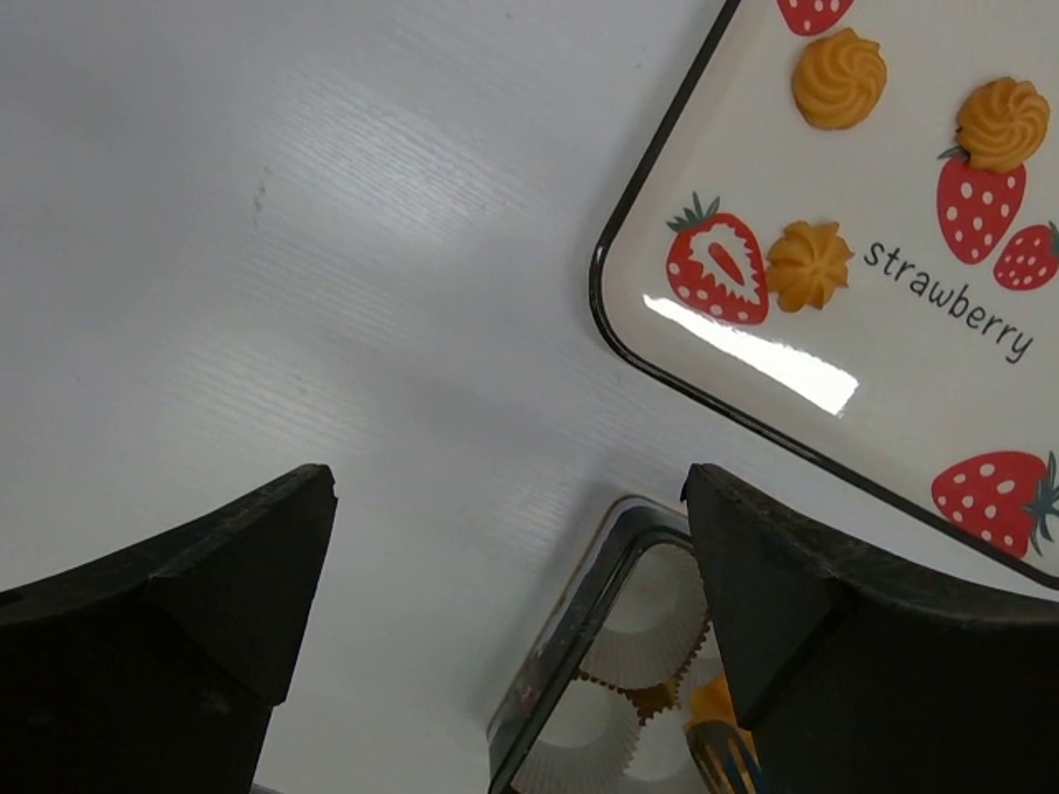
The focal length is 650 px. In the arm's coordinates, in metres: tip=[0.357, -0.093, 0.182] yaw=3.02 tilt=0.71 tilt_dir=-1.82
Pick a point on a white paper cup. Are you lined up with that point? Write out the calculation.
White paper cup: pixel (652, 629)
Where the gripper would land if it went straight down: (484, 374)
Error right in the image ≈ 0.082 m
Error up in the image ≈ -0.131 m
Image right, in the arm's axes = (cos(yaw), sin(yaw)) = (cos(3.02), sin(3.02)) = (-0.993, 0.121)
Image up, in the arm's axes = (-sin(yaw), cos(yaw)) = (-0.121, -0.993)
Move = error right · image right + error up · image up = 0.082 · (-0.993, 0.121) + (-0.131) · (-0.121, -0.993) = (-0.066, 0.140) m
Target = tip + move = (0.357, -0.093) + (-0.066, 0.140) = (0.291, 0.047) m
Length of the move = √((-0.066)² + 0.140²) = 0.155 m
Lined up (within 0.02 m)? 0.155 ≥ 0.02, so no
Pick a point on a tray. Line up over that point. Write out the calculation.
Tray: pixel (910, 389)
Where the gripper would land if it went straight down: (484, 374)
Error right in the image ≈ 0.220 m
Error up in the image ≈ -0.011 m
Image right, in the arm's axes = (cos(yaw), sin(yaw)) = (cos(3.02), sin(3.02)) = (-0.993, 0.121)
Image up, in the arm's axes = (-sin(yaw), cos(yaw)) = (-0.121, -0.993)
Move = error right · image right + error up · image up = 0.220 · (-0.993, 0.121) + (-0.011) · (-0.121, -0.993) = (-0.217, 0.038) m
Target = tip + move = (0.357, -0.093) + (-0.217, 0.038) = (0.140, -0.055) m
Length of the move = √((-0.217)² + 0.038²) = 0.220 m
Lined up to begin with (within 0.02 m)? 0.220 ≥ 0.02, so no
